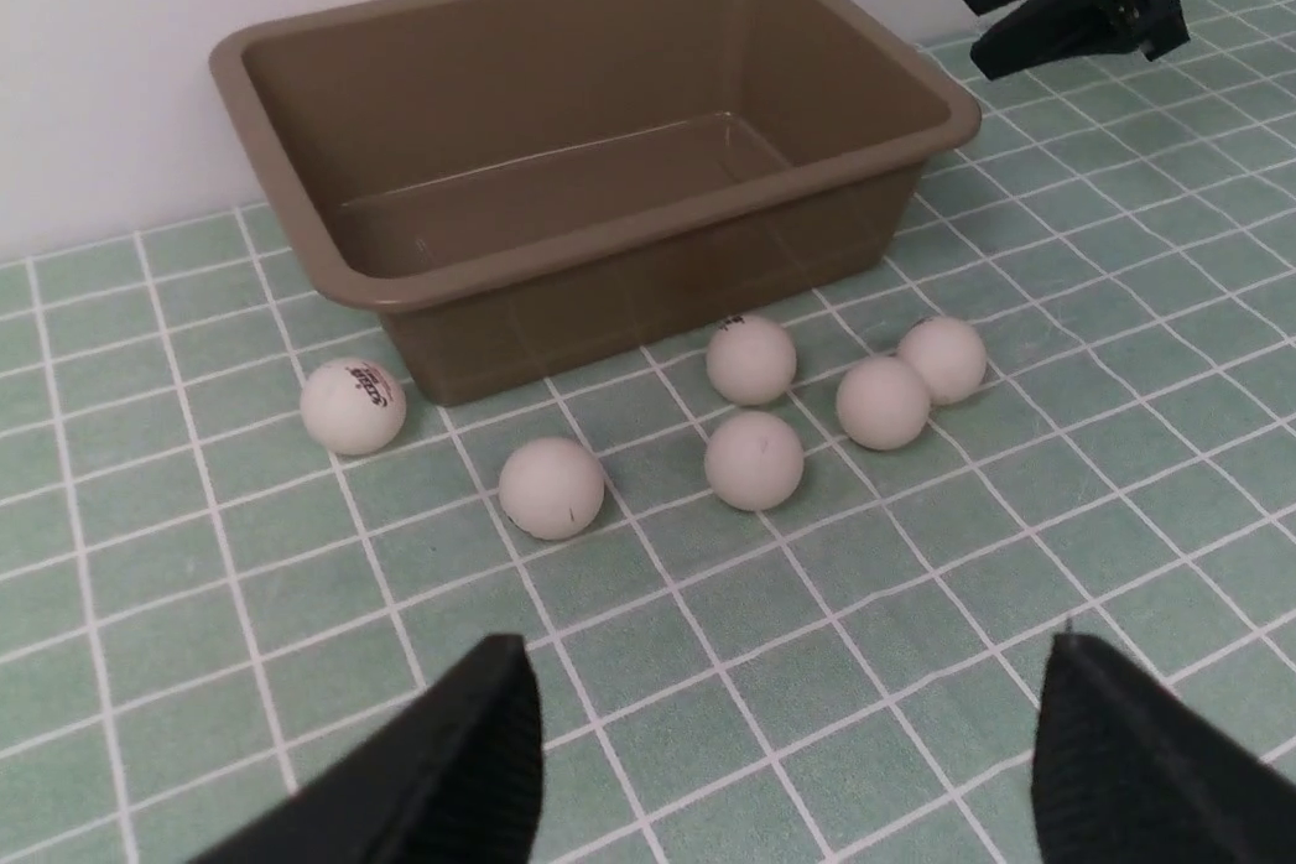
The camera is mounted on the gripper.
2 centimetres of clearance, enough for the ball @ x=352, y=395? No.
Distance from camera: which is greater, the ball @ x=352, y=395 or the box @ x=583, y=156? The box.
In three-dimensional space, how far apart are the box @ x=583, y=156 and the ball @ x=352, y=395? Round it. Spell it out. Twenty-five centimetres.
